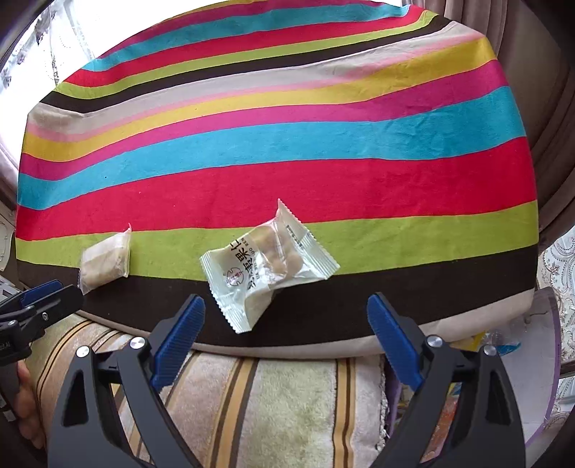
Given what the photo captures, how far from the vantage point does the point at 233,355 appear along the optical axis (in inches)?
5.12

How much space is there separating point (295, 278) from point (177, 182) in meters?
0.158

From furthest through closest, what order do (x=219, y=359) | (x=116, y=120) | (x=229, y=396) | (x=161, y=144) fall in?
(x=116, y=120) → (x=161, y=144) → (x=219, y=359) → (x=229, y=396)

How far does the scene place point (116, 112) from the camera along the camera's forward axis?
0.291 m

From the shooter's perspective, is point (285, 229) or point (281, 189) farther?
point (281, 189)

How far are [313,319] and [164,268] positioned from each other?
0.121 meters

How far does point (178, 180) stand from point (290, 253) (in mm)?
147

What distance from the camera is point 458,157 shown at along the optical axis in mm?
175

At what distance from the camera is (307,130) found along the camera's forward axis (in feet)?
0.718

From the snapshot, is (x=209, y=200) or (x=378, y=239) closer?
(x=378, y=239)

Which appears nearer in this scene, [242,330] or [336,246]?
[242,330]

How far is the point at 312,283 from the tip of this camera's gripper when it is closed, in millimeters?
24

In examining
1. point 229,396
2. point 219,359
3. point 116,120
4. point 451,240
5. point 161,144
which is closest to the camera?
point 229,396

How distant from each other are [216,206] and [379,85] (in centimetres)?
25.6

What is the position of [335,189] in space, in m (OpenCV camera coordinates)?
(0.041, -0.040, 0.181)

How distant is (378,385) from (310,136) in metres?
0.234

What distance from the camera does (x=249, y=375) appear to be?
0.386 ft

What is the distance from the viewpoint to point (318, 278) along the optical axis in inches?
4.92

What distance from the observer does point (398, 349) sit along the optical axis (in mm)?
73

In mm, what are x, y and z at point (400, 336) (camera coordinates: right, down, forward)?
(45, 40, 74)

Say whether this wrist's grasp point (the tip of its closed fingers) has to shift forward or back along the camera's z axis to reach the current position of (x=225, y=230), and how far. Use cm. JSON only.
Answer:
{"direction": "forward", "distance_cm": 4.1}

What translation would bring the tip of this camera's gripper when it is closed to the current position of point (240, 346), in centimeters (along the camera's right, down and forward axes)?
(-3.1, 3.4, 0.0)

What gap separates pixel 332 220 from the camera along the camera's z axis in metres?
0.168

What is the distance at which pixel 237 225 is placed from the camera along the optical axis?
17.2 centimetres

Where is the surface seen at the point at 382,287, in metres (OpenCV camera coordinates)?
(0.067, 0.035, 0.141)

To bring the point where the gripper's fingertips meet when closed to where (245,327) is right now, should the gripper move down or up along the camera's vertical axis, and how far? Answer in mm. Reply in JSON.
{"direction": "down", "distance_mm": 18}

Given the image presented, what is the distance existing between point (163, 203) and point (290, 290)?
145mm
